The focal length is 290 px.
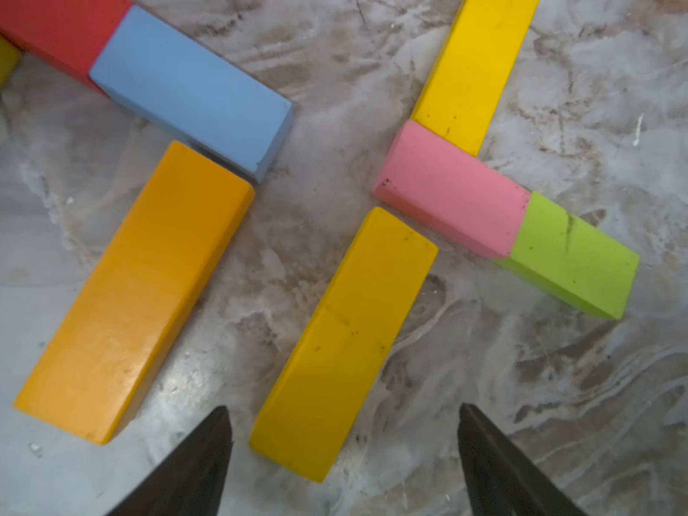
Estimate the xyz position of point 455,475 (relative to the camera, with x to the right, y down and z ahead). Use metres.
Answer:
(0.048, 0.087, 0.124)

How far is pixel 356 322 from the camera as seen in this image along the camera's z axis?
4.11 inches

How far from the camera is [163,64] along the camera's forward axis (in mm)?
98

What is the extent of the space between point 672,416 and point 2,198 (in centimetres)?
30.1

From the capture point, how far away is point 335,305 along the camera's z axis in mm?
104

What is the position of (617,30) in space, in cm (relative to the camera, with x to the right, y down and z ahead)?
(14.3, -11.1, 15.0)

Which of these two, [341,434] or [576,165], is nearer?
[341,434]

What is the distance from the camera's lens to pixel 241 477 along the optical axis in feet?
0.361

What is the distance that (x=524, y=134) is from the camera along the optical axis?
13.7cm

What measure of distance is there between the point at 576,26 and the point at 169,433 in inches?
9.91

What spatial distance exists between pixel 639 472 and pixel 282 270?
0.193m

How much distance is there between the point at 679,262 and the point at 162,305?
0.240 meters

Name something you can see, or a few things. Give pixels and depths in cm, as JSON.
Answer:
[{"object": "green block", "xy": [574, 255], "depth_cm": 12.1}, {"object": "pink block", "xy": [448, 187], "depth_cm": 11.3}, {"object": "orange block", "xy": [131, 295], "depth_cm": 9.3}, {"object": "long yellow block", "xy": [342, 344], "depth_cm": 10.3}]

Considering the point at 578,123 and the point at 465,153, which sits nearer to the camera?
the point at 465,153

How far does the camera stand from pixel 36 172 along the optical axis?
103mm

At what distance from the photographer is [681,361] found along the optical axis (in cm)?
14.6

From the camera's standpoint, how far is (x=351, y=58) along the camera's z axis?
0.408 ft

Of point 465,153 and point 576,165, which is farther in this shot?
point 576,165
